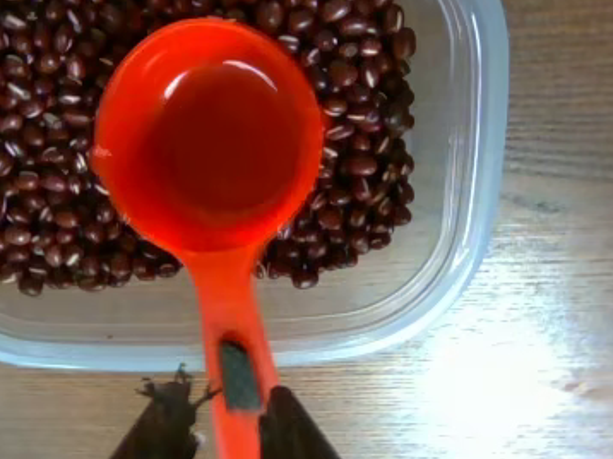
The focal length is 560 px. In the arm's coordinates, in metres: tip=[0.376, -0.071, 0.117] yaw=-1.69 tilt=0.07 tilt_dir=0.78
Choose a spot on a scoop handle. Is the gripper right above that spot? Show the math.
Scoop handle: pixel (226, 305)
Going straight down, the gripper lands at: (243, 271)
Gap right in the picture ≈ -0.004 m
Gap up in the picture ≈ -0.009 m
Picture right, in the arm's axes = (cos(yaw), sin(yaw)) = (cos(-1.69), sin(-1.69)) = (-0.119, -0.993)
Picture up, in the arm's axes = (-sin(yaw), cos(yaw)) = (0.993, -0.119)
Move = gap right · picture right + gap up · picture up = -0.004 · (-0.119, -0.993) + (-0.009) · (0.993, -0.119) = (-0.008, 0.005) m
New position = tip + move = (0.376, -0.071) + (-0.008, 0.005) = (0.368, -0.066) m
Length of the move = √((-0.008)² + 0.005²) = 0.009 m
Lined up (within 0.02 m)? 0.009 < 0.02, so yes
